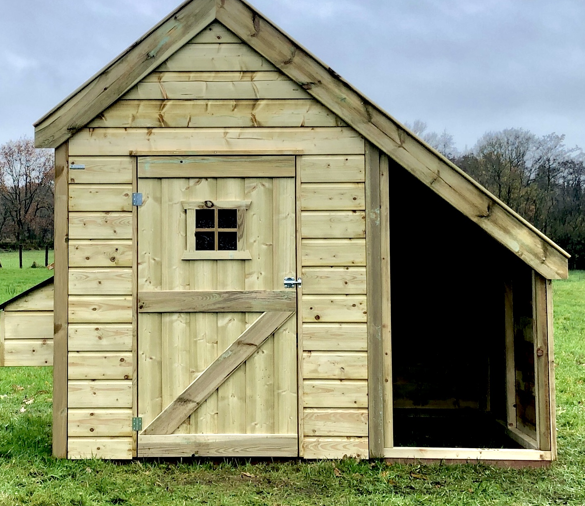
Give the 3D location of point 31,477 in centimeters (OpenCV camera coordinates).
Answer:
(-214, 183, 576)

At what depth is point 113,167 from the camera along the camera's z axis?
618 cm

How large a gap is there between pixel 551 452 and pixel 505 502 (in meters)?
1.08

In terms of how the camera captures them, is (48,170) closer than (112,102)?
No

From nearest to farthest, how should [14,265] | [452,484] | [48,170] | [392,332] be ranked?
[452,484] → [392,332] → [14,265] → [48,170]

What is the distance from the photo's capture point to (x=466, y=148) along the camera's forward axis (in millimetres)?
45689

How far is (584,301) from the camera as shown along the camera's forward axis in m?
18.3

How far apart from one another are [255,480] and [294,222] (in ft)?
7.14

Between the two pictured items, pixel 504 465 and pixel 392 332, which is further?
pixel 392 332

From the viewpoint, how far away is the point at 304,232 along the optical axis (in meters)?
6.24

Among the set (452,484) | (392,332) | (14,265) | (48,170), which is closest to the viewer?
(452,484)

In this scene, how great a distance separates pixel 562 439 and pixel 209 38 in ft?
17.0

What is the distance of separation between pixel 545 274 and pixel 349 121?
83.9 inches

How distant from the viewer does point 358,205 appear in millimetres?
6288

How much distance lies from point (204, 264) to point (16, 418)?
316 centimetres

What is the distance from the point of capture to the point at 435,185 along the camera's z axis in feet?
20.2

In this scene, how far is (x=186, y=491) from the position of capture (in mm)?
5487

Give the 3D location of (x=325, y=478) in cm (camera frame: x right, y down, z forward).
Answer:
(27, 184, 582)

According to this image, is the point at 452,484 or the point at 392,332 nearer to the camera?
the point at 452,484

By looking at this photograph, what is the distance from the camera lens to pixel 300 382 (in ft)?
20.3

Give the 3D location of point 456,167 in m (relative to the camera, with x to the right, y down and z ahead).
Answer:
(1.33, -0.70, 5.85)

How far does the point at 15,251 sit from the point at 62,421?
126 ft

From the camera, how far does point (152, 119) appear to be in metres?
6.20
